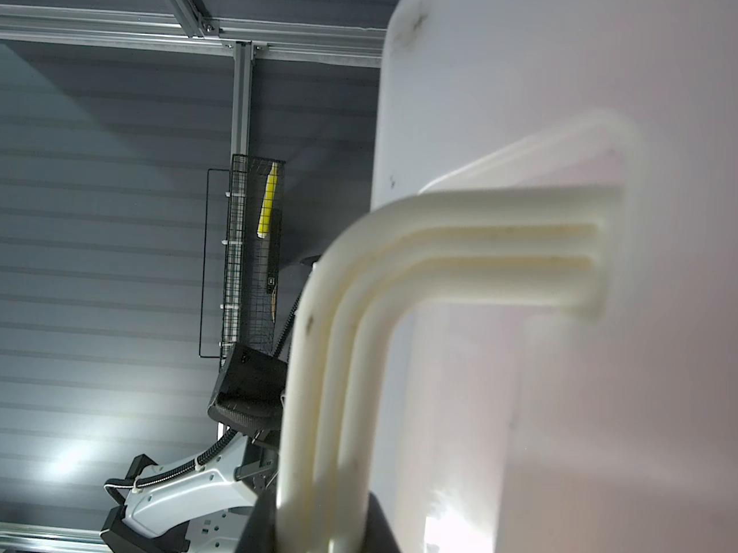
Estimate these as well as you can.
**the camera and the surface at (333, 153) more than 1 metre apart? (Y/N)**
N

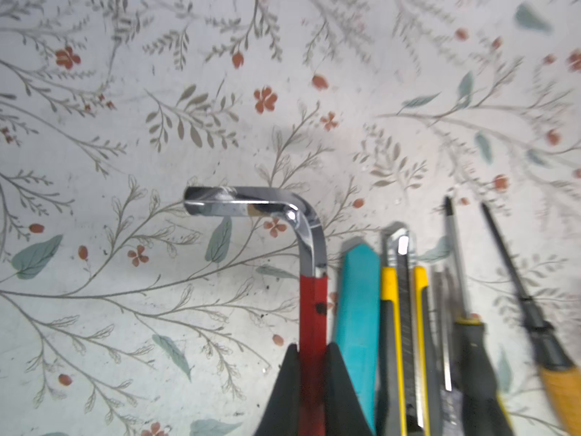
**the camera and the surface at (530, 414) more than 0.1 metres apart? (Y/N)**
Y

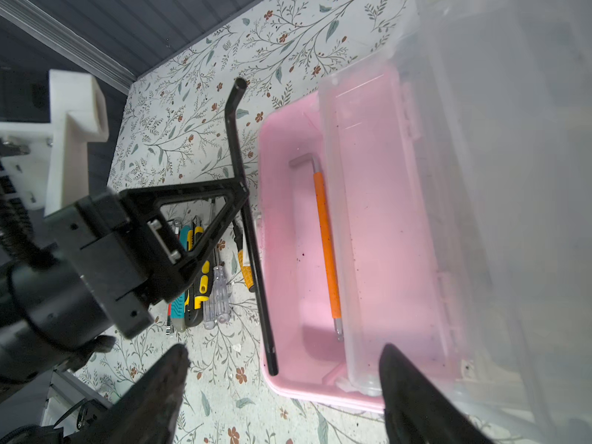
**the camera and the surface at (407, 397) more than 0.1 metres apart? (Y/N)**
N

